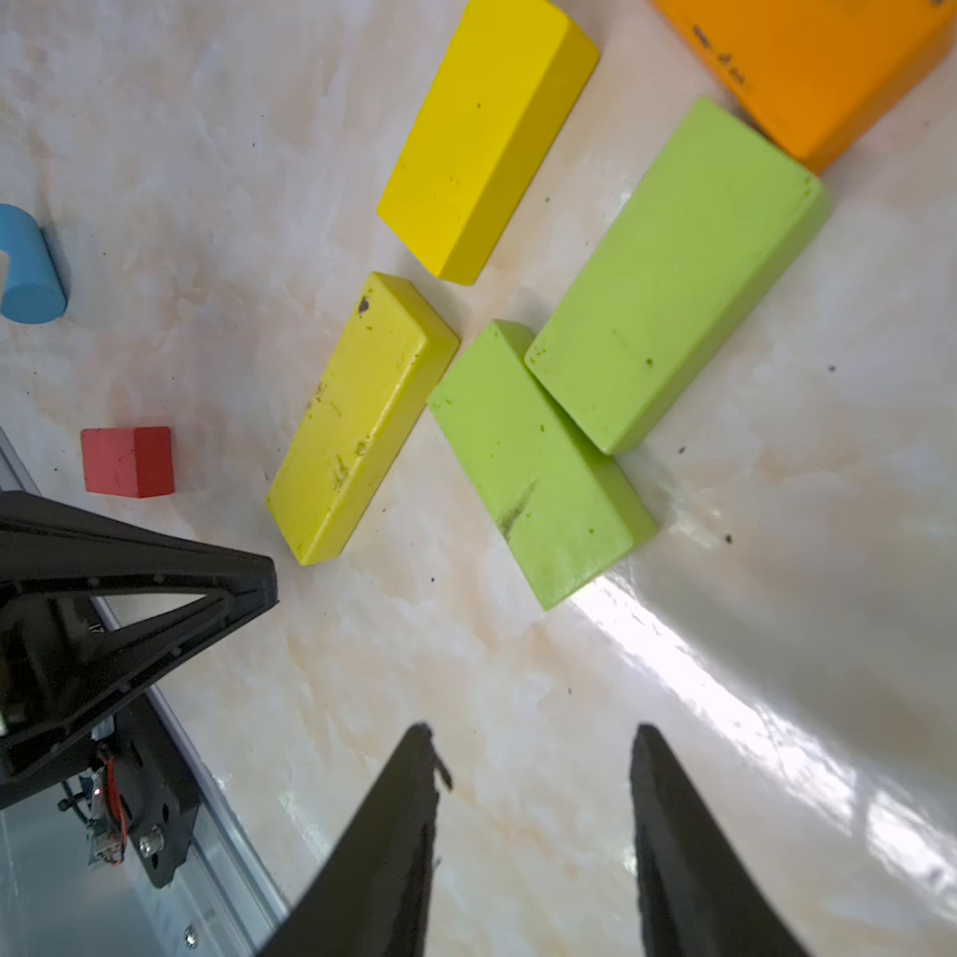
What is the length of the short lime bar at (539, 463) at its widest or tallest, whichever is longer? About 6.0 centimeters.
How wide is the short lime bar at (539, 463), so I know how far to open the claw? 3.0 centimeters, roughly.
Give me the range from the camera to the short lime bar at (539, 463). It's 12.4 centimeters away.
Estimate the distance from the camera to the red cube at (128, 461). It's roughly 24.1 centimeters from the lens.
